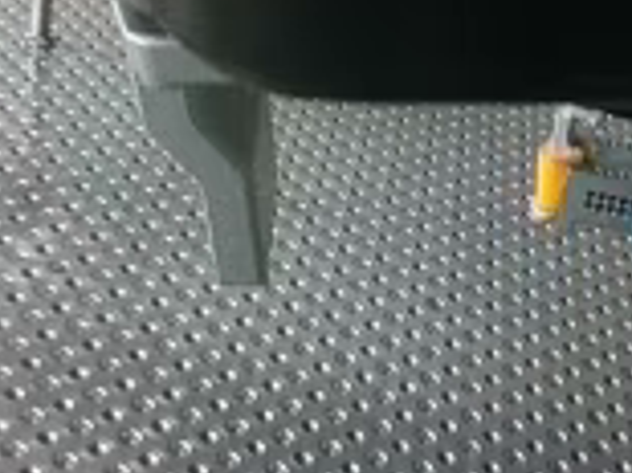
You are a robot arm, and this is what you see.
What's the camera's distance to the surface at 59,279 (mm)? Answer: About 584 millimetres.
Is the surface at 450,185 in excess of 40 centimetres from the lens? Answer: Yes.
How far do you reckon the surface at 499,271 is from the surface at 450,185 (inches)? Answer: About 3.4 inches.
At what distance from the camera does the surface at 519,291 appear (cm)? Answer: About 64.8 centimetres.
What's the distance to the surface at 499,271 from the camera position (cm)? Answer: About 65.9 centimetres.
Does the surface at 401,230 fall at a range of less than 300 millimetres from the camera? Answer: No.
